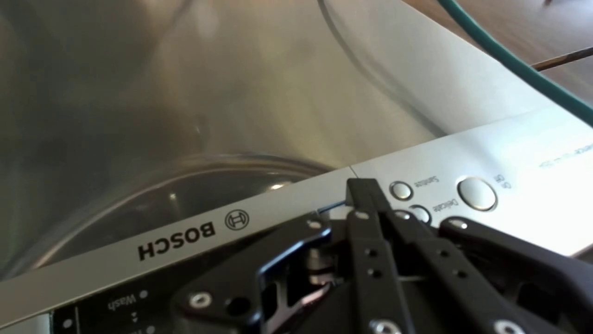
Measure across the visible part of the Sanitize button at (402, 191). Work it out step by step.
True size ≈ 1.2 cm
Opposite edges: (391, 184), (411, 197)
Apparent size = √((411 − 391)² + (197 − 184)²) = 24 px
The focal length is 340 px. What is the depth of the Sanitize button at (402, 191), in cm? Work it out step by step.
Distance = focal length × true size / apparent size = 340 × 1.2 / 24 = 17.0 cm
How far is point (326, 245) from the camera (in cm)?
12.1
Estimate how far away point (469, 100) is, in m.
0.27
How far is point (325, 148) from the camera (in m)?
0.23
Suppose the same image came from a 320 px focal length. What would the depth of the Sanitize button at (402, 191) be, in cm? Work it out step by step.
Distance = focal length × true size / apparent size = 320 × 1.2 / 24 = 16.0 cm
